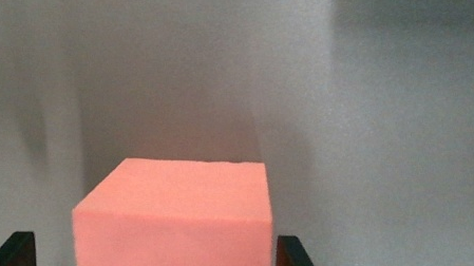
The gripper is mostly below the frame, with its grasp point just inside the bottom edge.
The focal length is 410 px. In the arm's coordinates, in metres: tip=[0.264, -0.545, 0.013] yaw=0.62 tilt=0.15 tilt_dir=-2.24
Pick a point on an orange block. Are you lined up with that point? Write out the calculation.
Orange block: pixel (174, 250)
Spot straight below the gripper: (157, 256)
Gap right in the picture ≈ 0.013 m
Gap up in the picture ≈ 0.022 m
Picture right, in the arm's axes = (cos(yaw), sin(yaw)) = (cos(0.62), sin(0.62)) = (0.814, 0.581)
Picture up, in the arm's axes = (-sin(yaw), cos(yaw)) = (-0.581, 0.814)
Move = gap right × picture right + gap up × picture up = 0.013 × (0.814, 0.581) + 0.022 × (-0.581, 0.814) = (-0.002, 0.025) m
New position = tip + move = (0.264, -0.545) + (-0.002, 0.025) = (0.262, -0.520) m
Distance to move = √((-0.002)² + 0.025²) = 0.025 m
Lined up (within 0.02 m)? 0.025 ≥ 0.02, so no
